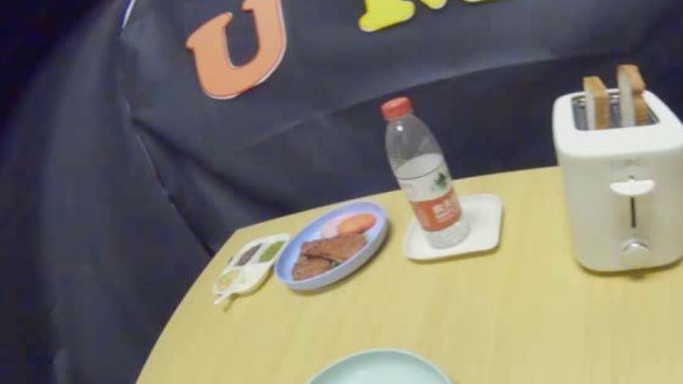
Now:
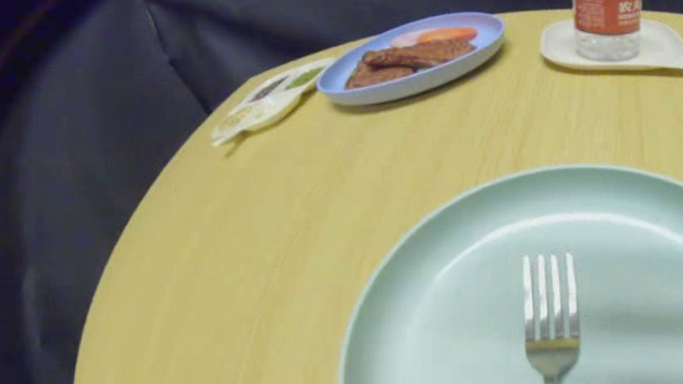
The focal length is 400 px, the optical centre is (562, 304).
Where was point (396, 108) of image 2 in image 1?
[321, 293]
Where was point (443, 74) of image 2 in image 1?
[347, 268]
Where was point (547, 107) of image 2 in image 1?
[395, 296]
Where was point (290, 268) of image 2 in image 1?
out of view
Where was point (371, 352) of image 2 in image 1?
out of view
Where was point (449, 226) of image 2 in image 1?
[325, 383]
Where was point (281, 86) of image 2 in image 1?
[256, 255]
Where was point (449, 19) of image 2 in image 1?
[358, 204]
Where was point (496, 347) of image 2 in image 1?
out of view
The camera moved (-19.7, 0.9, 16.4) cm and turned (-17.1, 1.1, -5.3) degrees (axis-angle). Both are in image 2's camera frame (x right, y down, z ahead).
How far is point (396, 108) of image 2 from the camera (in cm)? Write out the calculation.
Same point in image 1: (321, 293)
Lens distortion: too large to triangulate
Depth ≈ 29.6 cm
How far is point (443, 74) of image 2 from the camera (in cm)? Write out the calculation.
Same point in image 1: (347, 268)
Lens distortion: too large to triangulate
Depth ≈ 28.1 cm
